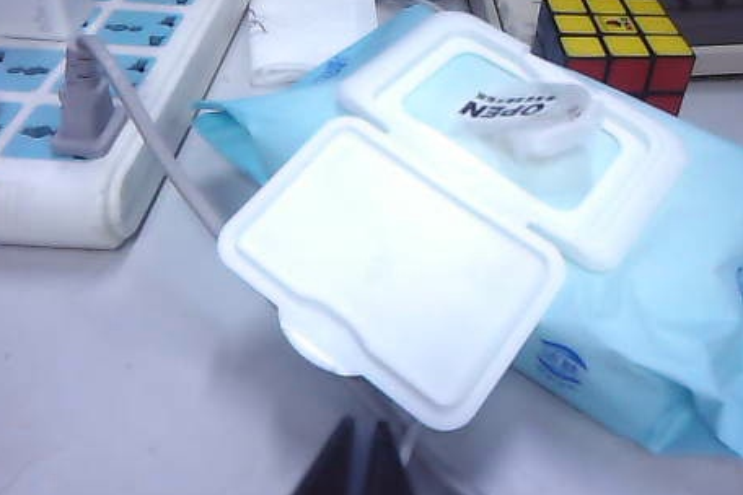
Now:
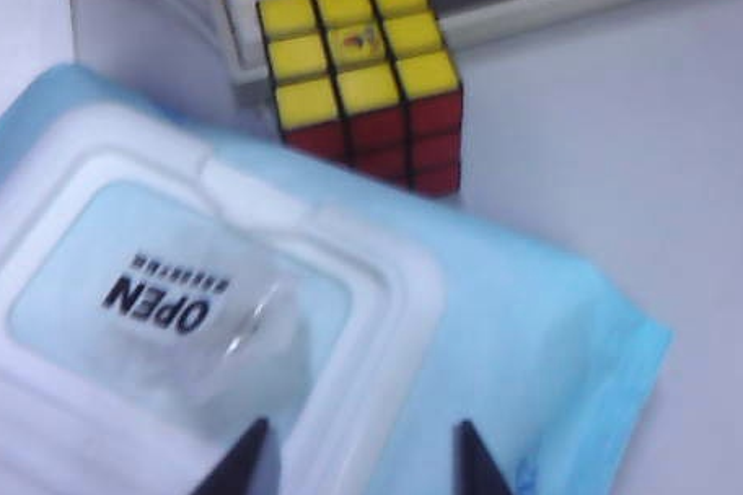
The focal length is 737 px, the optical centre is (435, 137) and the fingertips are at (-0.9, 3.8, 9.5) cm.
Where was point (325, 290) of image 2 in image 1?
[600, 137]
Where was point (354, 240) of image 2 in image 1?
[626, 112]
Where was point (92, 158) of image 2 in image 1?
[454, 37]
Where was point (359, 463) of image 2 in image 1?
[631, 223]
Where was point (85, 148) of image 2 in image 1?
[450, 31]
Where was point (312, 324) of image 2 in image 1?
[592, 153]
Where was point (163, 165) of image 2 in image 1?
[500, 48]
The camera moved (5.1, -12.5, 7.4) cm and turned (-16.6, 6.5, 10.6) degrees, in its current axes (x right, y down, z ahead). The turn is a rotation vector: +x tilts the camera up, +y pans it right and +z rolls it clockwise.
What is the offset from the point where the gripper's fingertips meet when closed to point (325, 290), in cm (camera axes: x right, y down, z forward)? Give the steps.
Same point in image 1: (600, 137)
Lens distortion: small
Corrected for the turn = (600, 137) rotated by (16.6, -6.5, -10.6) degrees = (497, -104)
Disparity in y = -104 - 290 = -394 px
Pixels from centre = -104 - 137 = -241 px
Depth = (focal length * move down - pixels from centre * move ahead) / disparity = (737 * (-12.5) - (-241) * 7.4) / (-394) = (-9212.5 - (-1783.4)) / (-394) = -7429.1 / (-394) = 18.9 cm
Right of the camera = (x - centre x) * depth / focal length = (325 - 435) * 18.9 / 737 = -2.8 cm
Down from the camera = (y - centre y) * depth / focal length = (290 - 137) * 18.9 / 737 = 3.9 cm
Offset = (right, down, depth) - fingertips = (-2.8, 3.9, 18.9) - (-0.9, 3.8, 9.5) = (-1.9, 0.1, 9.4) cm
If I closed now, would that point be between the fingertips? no
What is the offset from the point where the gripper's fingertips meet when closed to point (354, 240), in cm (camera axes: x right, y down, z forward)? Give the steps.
Same point in image 1: (626, 112)
Lens distortion: small
Corrected for the turn = (626, 112) rotated by (16.6, -6.5, -10.6) degrees = (519, -135)
Disparity in y = -135 - 240 = -375 px
Pixels from centre = -135 - 137 = -272 px
Depth = (focal length * move down - pixels from centre * move ahead) / disparity = (737 * (-12.5) - (-272) * 7.4) / (-375) = (-9212.5 - (-2012.8)) / (-375) = -7199.7 / (-375) = 19.2 cm
Right of the camera = (x - centre x) * depth / focal length = (354 - 435) * 19.2 / 737 = -2.1 cm
Down from the camera = (y - centre y) * depth / focal length = (240 - 137) * 19.2 / 737 = 2.7 cm
Offset = (right, down, depth) - fingertips = (-2.1, 2.7, 19.2) - (-0.9, 3.8, 9.5) = (-1.2, -1.1, 9.7) cm
If I closed now, would that point be between the fingertips? no
